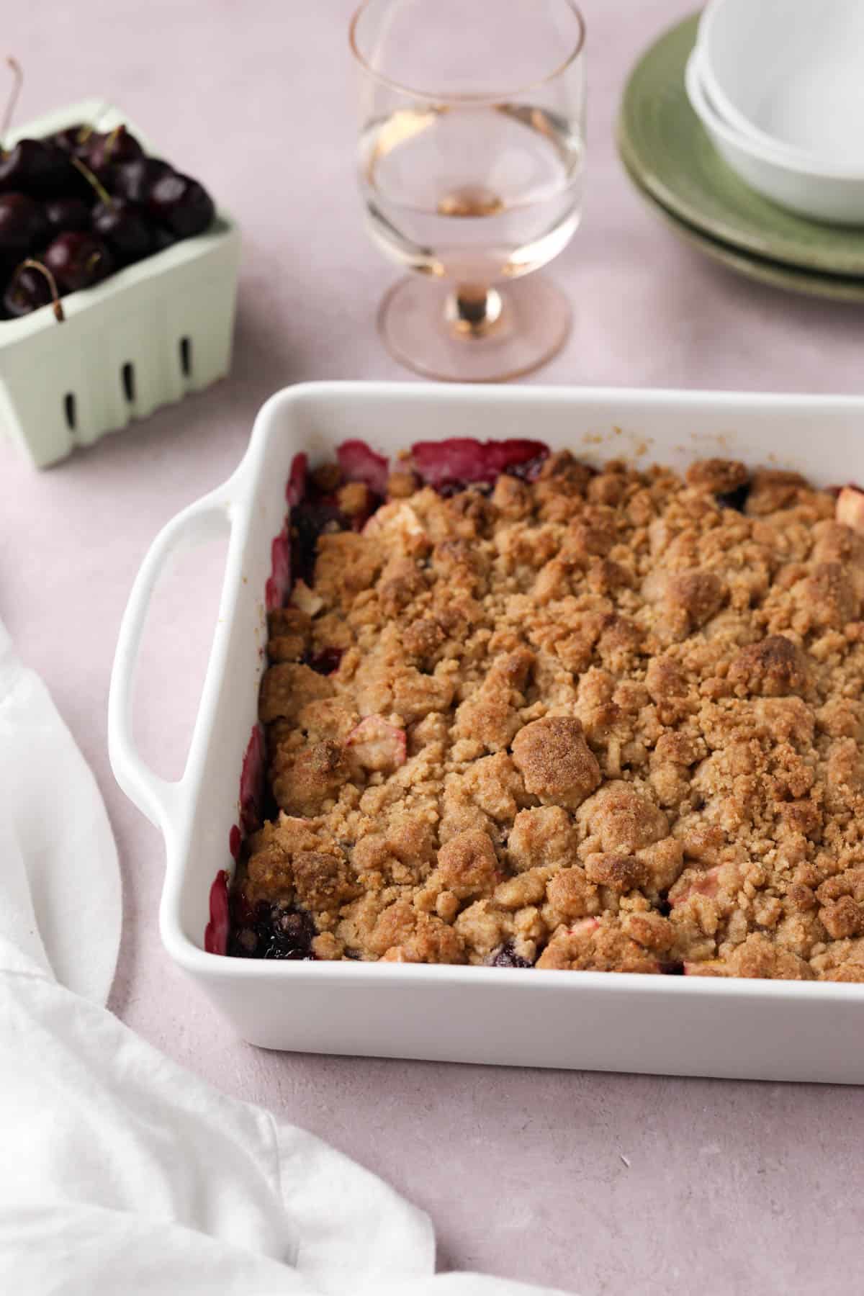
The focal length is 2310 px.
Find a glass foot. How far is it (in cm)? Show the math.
Pixel: (474, 327)
Opposite edges: (379, 327), (567, 327)
Size in pixels = 567 - 379 = 188 px
Physical size ≈ 7.1 cm
Depth = focal length × physical size / size in pixels = 2310 × 7.1 / 188 = 87.2 cm
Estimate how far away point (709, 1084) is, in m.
0.67
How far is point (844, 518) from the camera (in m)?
0.74
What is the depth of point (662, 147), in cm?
85.6
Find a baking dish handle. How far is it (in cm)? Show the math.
Pixel: (129, 648)
Opposite edges: (129, 796), (196, 500)
Size in pixels = √((196 - 129)² + (796 - 500)²) = 303 px
Physical size ≈ 8.8 cm
Depth = focal length × physical size / size in pixels = 2310 × 8.8 / 303 = 67.1 cm
